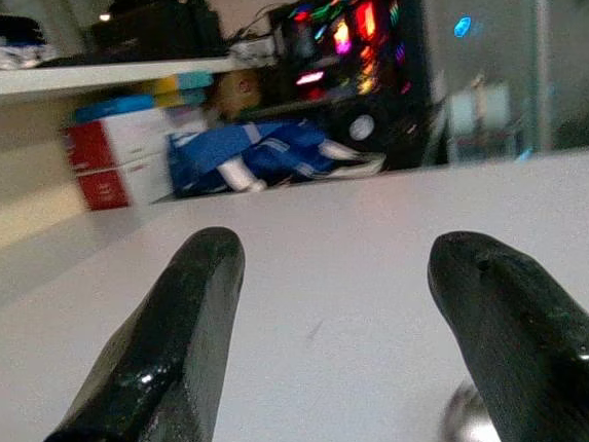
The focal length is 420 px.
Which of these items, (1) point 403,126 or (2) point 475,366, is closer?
(2) point 475,366

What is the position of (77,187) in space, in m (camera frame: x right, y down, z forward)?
(-0.477, -0.073, 0.928)

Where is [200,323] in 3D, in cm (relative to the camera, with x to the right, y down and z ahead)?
(-1.5, 1.7, 6.9)

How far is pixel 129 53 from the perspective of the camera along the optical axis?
2.871ft

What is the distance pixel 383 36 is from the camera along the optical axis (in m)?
1.075

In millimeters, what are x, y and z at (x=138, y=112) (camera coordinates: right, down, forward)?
(-325, -226, 875)

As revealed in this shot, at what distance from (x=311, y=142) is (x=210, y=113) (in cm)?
32.8

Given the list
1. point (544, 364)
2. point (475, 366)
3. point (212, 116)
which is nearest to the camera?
point (544, 364)

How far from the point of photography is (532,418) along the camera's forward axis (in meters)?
0.065

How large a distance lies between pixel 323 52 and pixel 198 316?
1.188m

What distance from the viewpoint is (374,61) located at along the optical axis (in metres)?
1.105

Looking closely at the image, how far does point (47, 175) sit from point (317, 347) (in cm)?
83.8

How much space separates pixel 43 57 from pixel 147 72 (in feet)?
0.619

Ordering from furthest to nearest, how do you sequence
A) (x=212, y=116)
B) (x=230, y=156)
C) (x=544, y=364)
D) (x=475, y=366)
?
1. (x=212, y=116)
2. (x=230, y=156)
3. (x=475, y=366)
4. (x=544, y=364)

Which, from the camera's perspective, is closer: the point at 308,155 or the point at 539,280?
the point at 539,280

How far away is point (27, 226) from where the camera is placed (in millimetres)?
862

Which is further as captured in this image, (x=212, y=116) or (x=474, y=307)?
(x=212, y=116)

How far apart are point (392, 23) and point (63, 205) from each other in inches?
35.25

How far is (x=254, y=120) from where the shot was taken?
108.6cm

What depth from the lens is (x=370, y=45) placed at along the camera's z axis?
1.097 m

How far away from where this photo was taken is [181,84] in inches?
35.30

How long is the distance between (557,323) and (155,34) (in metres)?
1.097

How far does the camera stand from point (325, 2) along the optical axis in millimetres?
1109
